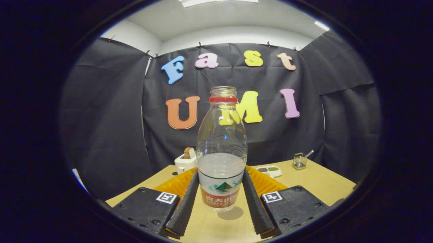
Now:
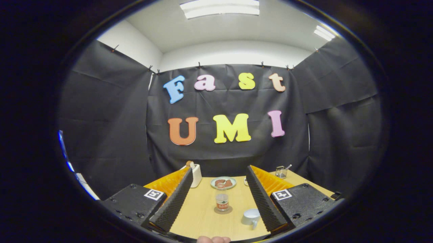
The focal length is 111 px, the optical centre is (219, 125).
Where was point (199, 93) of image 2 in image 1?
[201, 71]
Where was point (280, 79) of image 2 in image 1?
[289, 58]
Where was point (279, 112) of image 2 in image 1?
[292, 90]
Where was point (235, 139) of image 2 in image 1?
[244, 120]
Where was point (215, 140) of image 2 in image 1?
[221, 122]
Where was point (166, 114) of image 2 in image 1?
[164, 96]
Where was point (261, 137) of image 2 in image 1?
[274, 119]
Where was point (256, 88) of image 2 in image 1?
[264, 65]
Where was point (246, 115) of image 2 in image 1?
[255, 93]
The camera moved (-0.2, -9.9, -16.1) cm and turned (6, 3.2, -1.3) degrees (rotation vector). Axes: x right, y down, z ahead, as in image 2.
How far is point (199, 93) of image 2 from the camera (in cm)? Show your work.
Same point in image 1: (201, 71)
Lens distortion: too large to triangulate
Depth by eye ≈ 111.5 cm
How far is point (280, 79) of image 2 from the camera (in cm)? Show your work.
Same point in image 1: (289, 58)
Lens distortion: too large to triangulate
Depth by eye ≈ 112.9 cm
